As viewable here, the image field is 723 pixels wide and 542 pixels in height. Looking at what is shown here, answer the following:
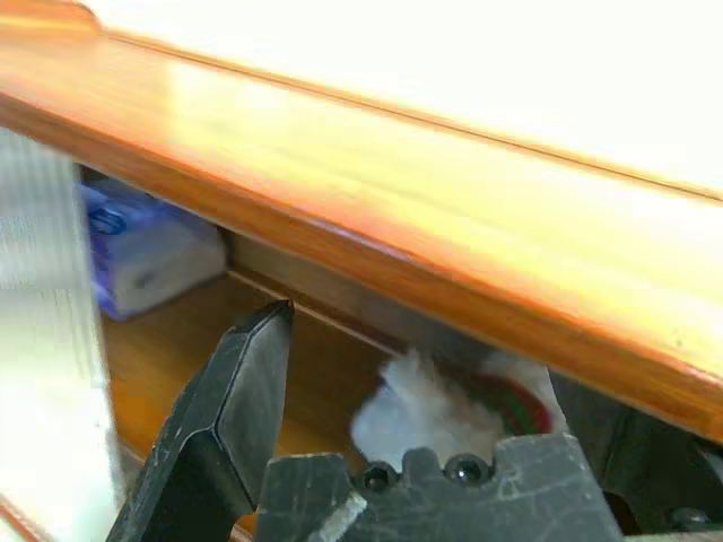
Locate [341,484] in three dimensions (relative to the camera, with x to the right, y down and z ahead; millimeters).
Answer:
(-2, 30, 63)

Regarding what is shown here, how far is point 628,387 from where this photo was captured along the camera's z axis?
0.073 m

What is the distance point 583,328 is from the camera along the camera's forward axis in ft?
0.239

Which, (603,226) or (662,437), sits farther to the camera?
(603,226)

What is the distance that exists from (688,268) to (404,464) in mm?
72

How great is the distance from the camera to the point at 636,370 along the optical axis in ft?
0.234

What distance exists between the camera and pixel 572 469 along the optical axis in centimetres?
6.1

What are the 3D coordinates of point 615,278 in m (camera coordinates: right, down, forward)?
(0.049, 0.001, 0.084)

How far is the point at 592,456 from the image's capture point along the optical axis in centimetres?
8.8

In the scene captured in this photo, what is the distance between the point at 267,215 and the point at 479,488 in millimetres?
66

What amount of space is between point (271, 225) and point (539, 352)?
0.059 meters

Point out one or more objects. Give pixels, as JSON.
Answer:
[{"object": "purple box", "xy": [148, 254]}]

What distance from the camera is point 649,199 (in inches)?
4.84

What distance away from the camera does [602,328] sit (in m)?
0.072

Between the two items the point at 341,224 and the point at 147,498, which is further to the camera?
the point at 341,224

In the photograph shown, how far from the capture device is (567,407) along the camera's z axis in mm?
97

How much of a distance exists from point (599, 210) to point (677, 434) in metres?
0.057
